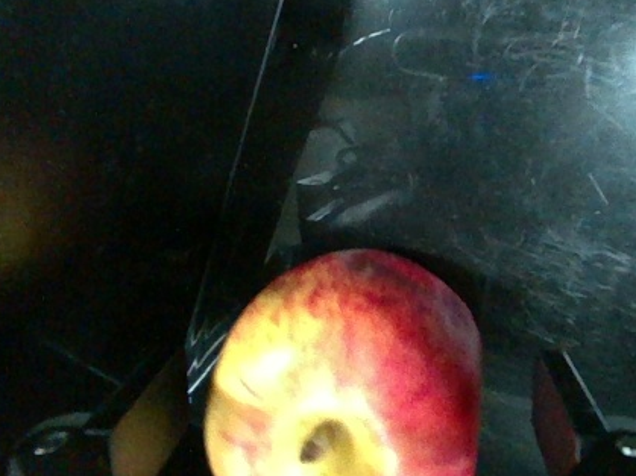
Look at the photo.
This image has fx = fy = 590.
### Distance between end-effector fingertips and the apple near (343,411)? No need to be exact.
about 4 cm

